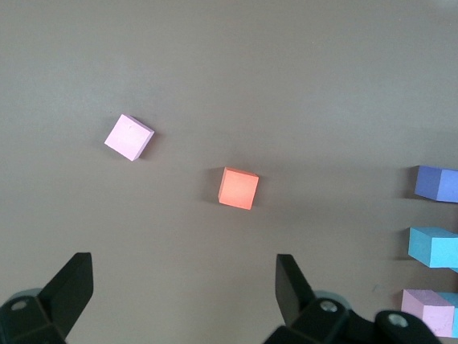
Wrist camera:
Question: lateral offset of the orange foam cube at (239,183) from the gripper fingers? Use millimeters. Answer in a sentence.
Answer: To be in line with the orange foam cube at (239,183), the fingertips should slide 74 mm to the right.

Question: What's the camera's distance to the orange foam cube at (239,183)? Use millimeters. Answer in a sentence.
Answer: The image puts the orange foam cube at (239,183) at a depth of 566 mm.

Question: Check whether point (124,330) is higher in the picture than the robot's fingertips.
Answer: No.

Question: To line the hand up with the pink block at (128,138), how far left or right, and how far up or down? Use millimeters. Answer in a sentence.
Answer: Getting the TCP in line with the pink block at (128,138) takes 124 mm to the left and 56 mm up.

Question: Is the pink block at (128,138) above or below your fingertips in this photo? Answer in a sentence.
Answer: In the photo, the pink block at (128,138) is above the fingertips.

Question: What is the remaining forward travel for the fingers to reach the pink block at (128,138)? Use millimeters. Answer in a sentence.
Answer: The axial distance from the jaws to the pink block at (128,138) is 401 mm.

